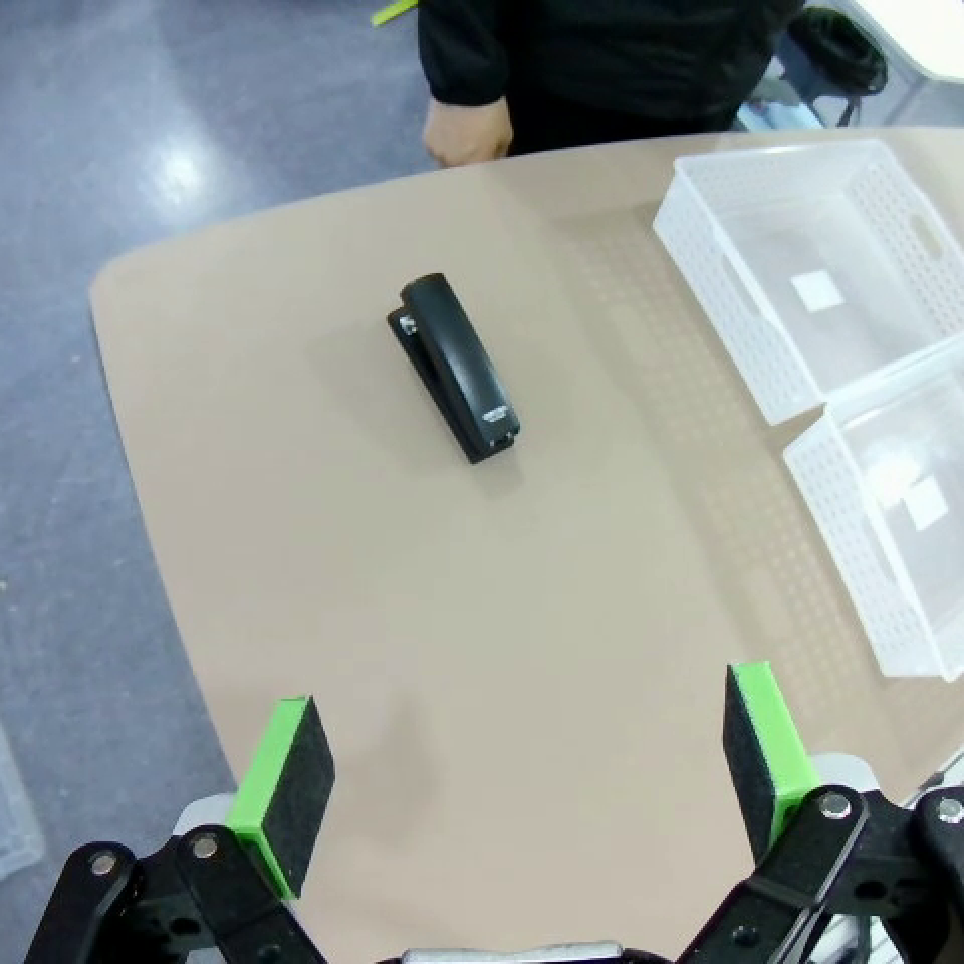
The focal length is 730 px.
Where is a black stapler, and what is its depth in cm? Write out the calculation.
Location: (430, 322)
Edge pixels: (408, 286), (501, 448)
Apparent size = √((501 - 408)² + (448 - 286)²) = 187 px
Actual size ≈ 11.6 cm
Depth = focal length × actual size / apparent size = 730 × 11.6 / 187 = 45.3 cm
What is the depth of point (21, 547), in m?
1.26
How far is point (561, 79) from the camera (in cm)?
64.3
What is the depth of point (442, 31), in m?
0.55
